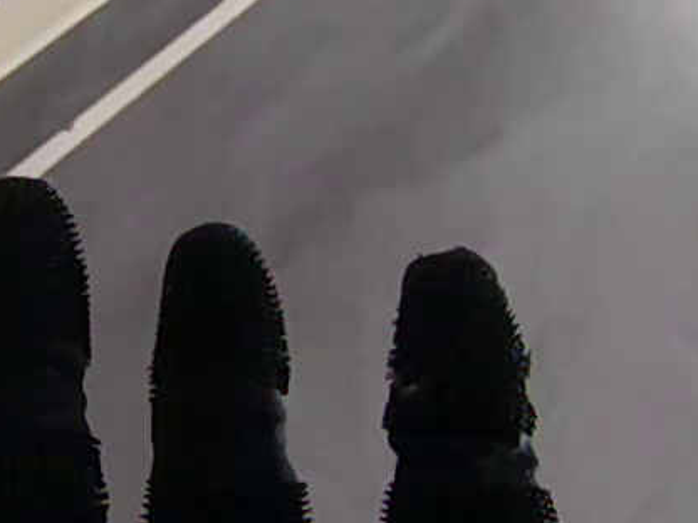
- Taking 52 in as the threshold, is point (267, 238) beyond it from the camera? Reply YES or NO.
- NO
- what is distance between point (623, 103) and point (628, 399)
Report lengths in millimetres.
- About 258 mm, straight-line.
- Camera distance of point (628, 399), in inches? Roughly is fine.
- That's 32 in.
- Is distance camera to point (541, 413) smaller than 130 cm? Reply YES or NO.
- YES
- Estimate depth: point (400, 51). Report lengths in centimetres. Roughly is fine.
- That's 72 cm.
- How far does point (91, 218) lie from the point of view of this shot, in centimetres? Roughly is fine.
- Depth: 56 cm.
